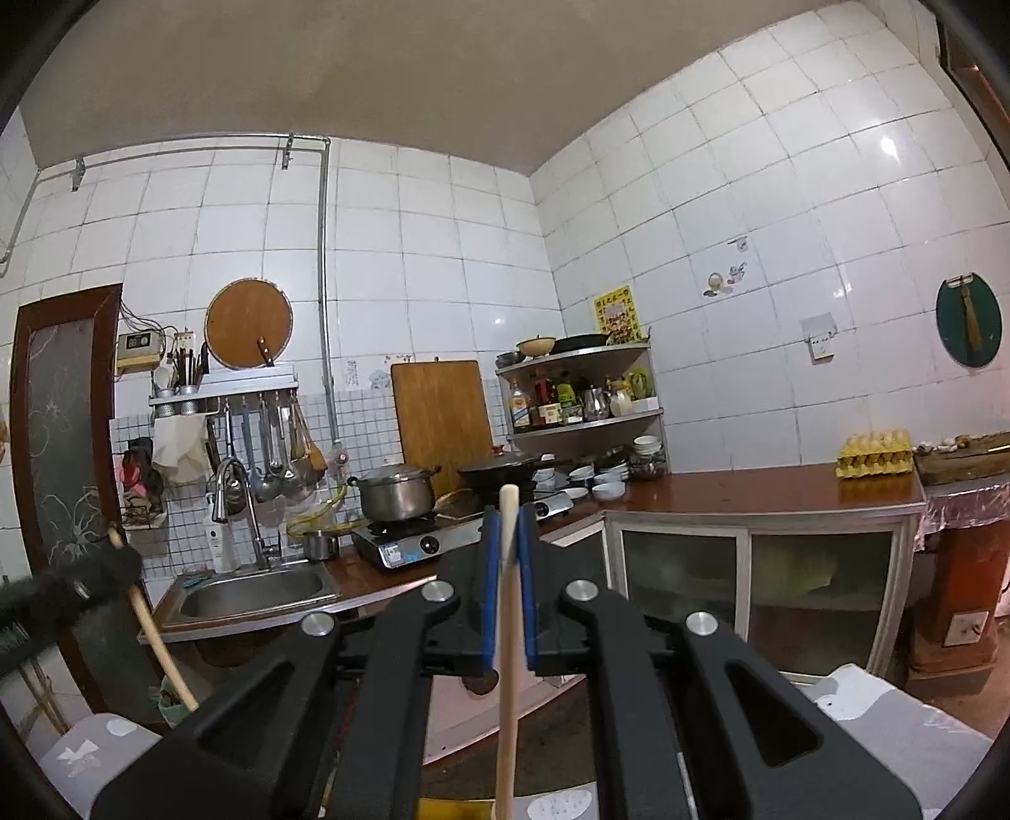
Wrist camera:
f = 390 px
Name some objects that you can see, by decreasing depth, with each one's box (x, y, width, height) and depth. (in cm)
- wooden cutting board: [391, 361, 102, 136], 167.4 cm
- white bowl: [592, 482, 34, 19], 146.2 cm
- round wooden board: [205, 279, 88, 90], 121.9 cm
- small metal saucepan: [302, 530, 37, 31], 118.6 cm
- silver cooking pot: [347, 464, 94, 58], 114.2 cm
- silver faucet: [211, 402, 69, 168], 107.9 cm
- gas stove: [352, 493, 221, 77], 99.7 cm
- stainless steel sink: [161, 562, 179, 75], 81.2 cm

